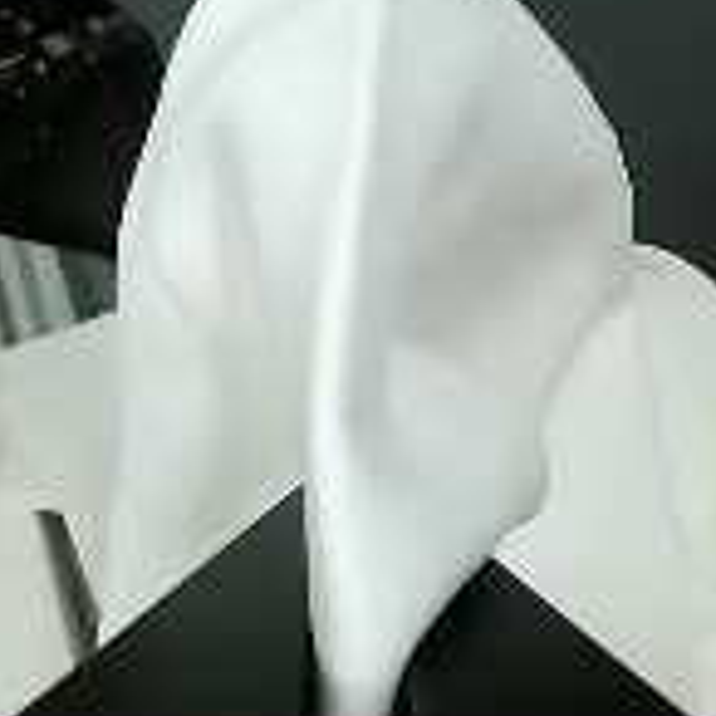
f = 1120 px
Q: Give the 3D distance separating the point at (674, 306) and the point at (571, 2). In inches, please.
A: The distance is about 8.0 in.
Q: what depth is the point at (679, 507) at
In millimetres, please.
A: Maybe 433 mm.
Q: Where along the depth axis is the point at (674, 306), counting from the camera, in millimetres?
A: It's roughly 481 mm from the lens.
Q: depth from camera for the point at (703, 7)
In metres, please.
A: Around 0.564 m.
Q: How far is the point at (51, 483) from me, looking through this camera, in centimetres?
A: Roughly 54.5 cm.
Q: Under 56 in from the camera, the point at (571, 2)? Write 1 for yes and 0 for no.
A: 1
